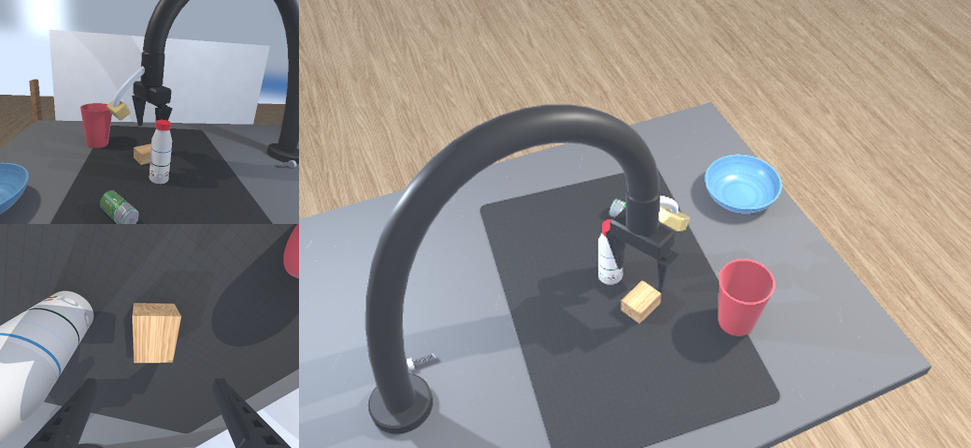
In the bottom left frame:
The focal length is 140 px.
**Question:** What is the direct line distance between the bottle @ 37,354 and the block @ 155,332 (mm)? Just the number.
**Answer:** 83

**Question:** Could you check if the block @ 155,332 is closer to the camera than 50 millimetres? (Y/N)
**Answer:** N

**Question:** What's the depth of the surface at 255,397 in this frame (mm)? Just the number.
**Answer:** 252

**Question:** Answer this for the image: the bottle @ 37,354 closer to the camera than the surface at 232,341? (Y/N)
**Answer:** Y

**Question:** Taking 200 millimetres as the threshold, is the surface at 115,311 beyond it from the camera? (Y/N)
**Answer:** N

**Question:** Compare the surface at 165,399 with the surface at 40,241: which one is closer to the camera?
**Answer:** surface at 40,241

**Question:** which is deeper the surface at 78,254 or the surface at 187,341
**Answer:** surface at 187,341

